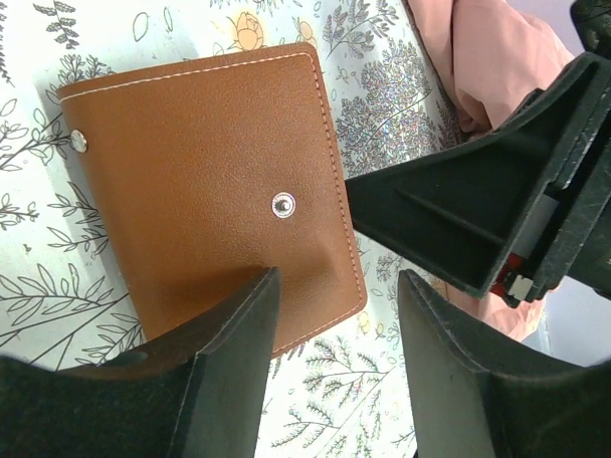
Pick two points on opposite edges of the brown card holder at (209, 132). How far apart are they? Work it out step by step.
True size ≈ 7.9 cm
Edge pixels: (108, 233), (343, 182)
Apparent size = √((343 - 108)² + (233 - 182)²) = 240 px
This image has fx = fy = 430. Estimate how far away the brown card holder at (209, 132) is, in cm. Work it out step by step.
Distance = focal length · true size / apparent size = 430 · 7.9 / 240 = 14.2 cm
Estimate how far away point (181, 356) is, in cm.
7.5
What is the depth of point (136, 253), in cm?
13.1
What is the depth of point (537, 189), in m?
0.16
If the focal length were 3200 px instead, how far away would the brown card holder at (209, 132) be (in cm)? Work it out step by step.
Distance = focal length · true size / apparent size = 3200 · 7.9 / 240 = 105.3 cm
